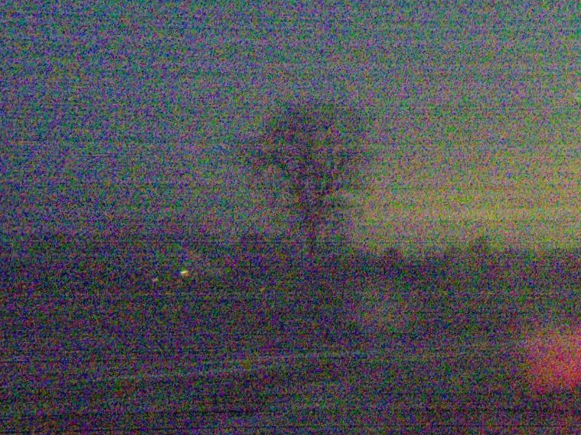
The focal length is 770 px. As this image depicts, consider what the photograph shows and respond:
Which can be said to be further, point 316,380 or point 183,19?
point 316,380

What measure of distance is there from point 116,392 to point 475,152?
6771 mm

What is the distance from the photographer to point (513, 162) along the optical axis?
2338mm

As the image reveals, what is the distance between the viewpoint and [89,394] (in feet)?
27.7

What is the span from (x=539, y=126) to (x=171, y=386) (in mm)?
6878

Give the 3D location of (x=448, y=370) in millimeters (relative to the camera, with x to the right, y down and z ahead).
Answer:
(1921, 1790, 9168)

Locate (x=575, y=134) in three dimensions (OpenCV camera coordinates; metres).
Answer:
(0.93, -0.26, 2.40)

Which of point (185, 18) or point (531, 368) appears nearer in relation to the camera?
point (185, 18)

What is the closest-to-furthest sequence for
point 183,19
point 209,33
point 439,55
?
point 183,19
point 209,33
point 439,55

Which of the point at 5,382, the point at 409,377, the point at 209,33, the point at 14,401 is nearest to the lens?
the point at 209,33

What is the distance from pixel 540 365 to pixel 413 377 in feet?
5.80

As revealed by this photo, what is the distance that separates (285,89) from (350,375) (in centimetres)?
747

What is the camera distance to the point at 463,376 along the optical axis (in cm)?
889

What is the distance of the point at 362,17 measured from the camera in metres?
1.67

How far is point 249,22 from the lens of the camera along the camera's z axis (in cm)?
176

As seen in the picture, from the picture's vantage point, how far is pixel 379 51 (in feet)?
6.65

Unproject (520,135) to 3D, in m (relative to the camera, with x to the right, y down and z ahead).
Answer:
(0.67, -0.23, 2.19)

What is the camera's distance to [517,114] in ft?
7.33

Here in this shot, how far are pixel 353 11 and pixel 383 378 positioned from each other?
7.52 metres

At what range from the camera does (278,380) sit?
8.90m

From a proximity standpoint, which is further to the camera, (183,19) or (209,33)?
(209,33)

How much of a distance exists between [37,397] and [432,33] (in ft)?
24.1

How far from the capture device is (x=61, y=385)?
32.2ft
